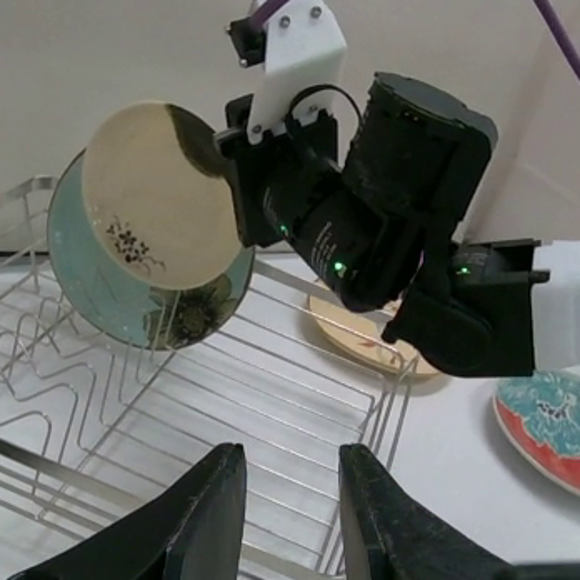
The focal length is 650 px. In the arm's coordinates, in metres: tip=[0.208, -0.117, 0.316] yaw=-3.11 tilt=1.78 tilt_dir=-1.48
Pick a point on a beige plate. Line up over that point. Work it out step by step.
Beige plate: pixel (155, 185)
Where the gripper would land: below the image
Gap right in the image ~ -0.092 m
Gap up in the image ~ 0.413 m
Image right, in the arm's axes = (cos(yaw), sin(yaw)) = (cos(-3.11), sin(-3.11)) = (-1.000, -0.032)
Image up, in the arm's axes = (-sin(yaw), cos(yaw)) = (0.032, -1.000)
Move = gap right * image right + gap up * image up = -0.092 * (-1.000, -0.032) + 0.413 * (0.032, -1.000) = (0.105, -0.410) m
Target = tip + move = (0.208, -0.117) + (0.105, -0.410) = (0.313, -0.527) m
Distance to move = sqrt(0.105**2 + (-0.410)**2) = 0.423 m
Lined up before moving (within 0.02 m)? 0.423 >= 0.02, so no
